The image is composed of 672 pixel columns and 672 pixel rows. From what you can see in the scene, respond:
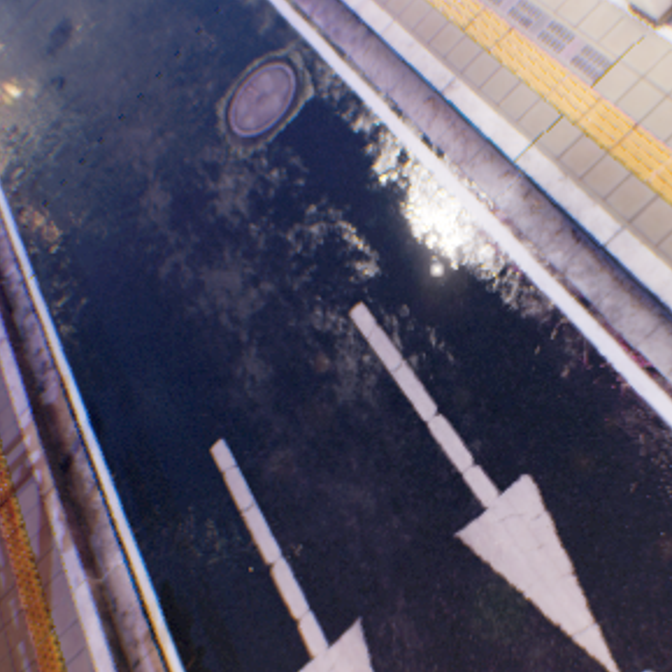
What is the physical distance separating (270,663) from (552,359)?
379cm

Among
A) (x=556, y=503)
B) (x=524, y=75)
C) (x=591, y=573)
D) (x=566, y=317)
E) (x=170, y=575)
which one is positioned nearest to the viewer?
(x=591, y=573)

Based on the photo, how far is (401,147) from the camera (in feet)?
27.5

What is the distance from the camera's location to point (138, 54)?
41.0 feet

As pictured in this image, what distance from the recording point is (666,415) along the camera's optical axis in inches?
214

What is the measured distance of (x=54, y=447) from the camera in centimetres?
987

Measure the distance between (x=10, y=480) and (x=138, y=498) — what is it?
6.88 ft

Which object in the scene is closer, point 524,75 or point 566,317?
point 566,317

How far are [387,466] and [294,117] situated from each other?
483cm

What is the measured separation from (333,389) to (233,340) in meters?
1.67

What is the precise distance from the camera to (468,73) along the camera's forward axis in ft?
26.0

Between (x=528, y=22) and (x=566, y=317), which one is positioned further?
(x=528, y=22)

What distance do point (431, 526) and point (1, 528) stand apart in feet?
19.2

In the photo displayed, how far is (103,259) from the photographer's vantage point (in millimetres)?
10949

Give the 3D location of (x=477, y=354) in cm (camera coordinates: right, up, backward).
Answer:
(132, -19, -673)

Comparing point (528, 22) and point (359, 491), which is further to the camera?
point (528, 22)

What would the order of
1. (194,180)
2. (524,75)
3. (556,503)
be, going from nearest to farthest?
(556,503) → (524,75) → (194,180)

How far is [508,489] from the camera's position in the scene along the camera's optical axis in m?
6.01

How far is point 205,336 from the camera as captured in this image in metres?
9.09

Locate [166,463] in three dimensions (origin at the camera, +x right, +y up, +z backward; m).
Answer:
(-1.82, -1.48, -8.64)

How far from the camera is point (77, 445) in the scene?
9694mm

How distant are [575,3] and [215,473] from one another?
594cm

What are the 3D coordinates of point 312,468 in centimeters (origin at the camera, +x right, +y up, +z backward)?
(-19, -133, -736)
